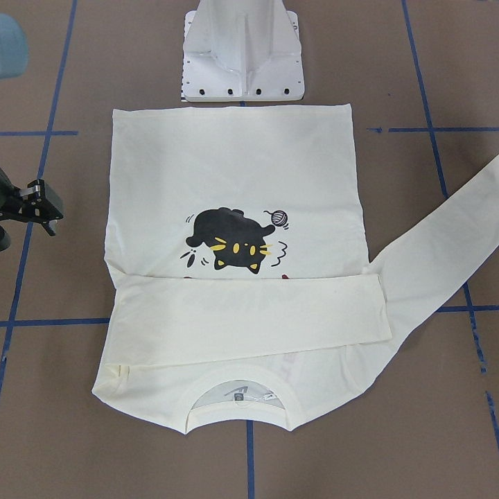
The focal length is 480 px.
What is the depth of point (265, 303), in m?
0.841
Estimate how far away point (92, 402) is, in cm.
76.1
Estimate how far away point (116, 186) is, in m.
0.926
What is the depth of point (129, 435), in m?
0.747
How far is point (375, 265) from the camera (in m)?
0.868
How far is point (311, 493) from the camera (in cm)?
72.4
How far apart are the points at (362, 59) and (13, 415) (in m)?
0.999
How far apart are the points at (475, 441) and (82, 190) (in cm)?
82.6
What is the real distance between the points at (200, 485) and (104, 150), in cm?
65.2
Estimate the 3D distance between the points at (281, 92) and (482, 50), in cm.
50.2
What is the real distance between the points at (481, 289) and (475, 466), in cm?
30.5
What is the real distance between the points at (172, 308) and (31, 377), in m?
0.247
